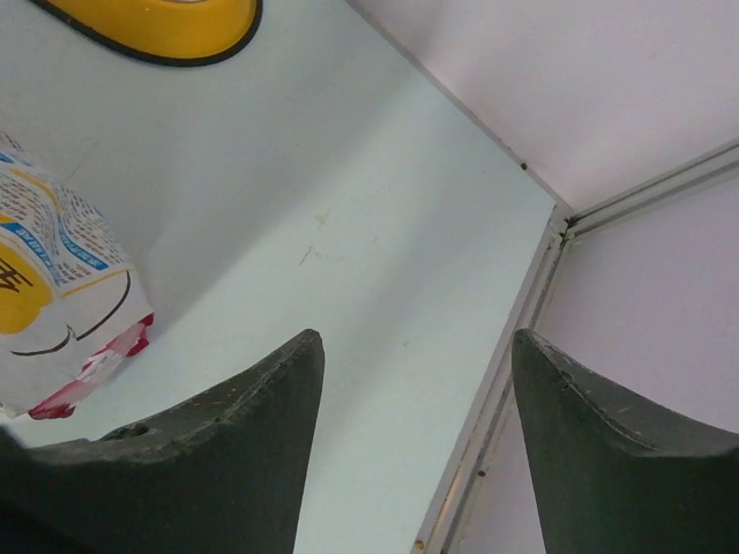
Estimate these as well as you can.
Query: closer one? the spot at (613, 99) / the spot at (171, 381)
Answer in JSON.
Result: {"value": "spot at (171, 381)"}
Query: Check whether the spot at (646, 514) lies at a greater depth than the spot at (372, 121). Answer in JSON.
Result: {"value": false}
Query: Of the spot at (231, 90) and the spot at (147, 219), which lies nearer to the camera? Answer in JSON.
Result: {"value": "spot at (147, 219)"}
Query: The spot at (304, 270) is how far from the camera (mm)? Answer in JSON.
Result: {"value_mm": 505}
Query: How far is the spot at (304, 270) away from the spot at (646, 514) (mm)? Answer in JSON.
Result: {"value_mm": 459}
